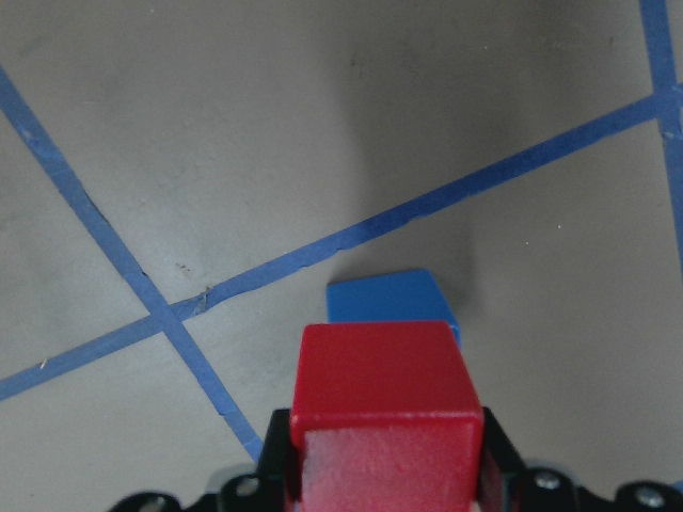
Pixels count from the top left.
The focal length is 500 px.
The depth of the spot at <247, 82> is 0.190 m.
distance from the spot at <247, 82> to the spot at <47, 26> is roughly 0.072 m
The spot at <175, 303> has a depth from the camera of 0.226 m.
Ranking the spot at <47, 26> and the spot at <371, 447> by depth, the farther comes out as the spot at <47, 26>.
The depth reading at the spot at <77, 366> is 0.237 m.
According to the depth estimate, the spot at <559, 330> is 0.248 m from the camera.
